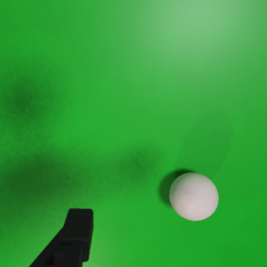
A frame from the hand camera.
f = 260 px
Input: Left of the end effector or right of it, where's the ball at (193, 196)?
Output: right
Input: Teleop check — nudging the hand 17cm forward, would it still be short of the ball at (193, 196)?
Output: No
